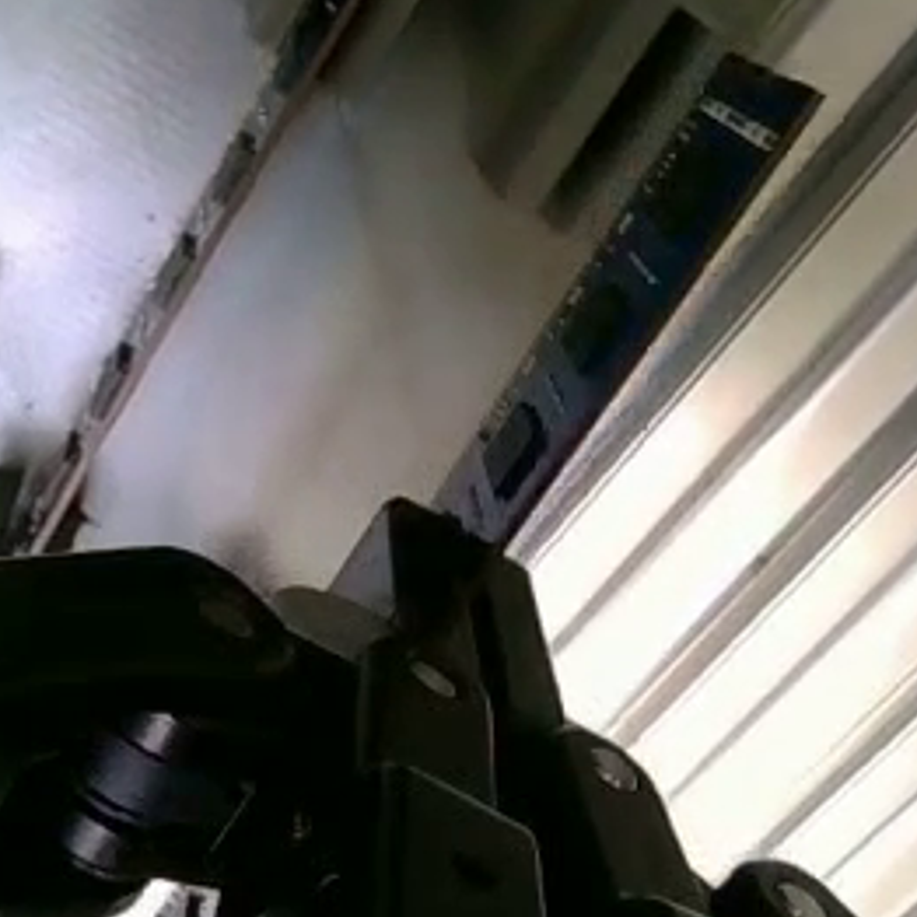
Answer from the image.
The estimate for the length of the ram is 56 mm.
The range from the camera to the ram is 146 mm.
